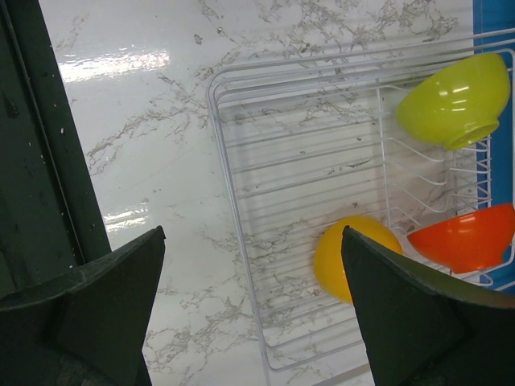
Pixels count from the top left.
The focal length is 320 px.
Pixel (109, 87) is 0.0 inches above the work surface.
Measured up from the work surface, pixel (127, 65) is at 0.0 inches.
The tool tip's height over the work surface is 8.6 inches.
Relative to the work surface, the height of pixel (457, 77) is 4.3 inches.
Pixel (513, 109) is 0.6 inches above the work surface.
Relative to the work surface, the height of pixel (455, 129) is 4.0 inches.
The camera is 14.1 inches above the work surface.
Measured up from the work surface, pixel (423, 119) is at 3.3 inches.
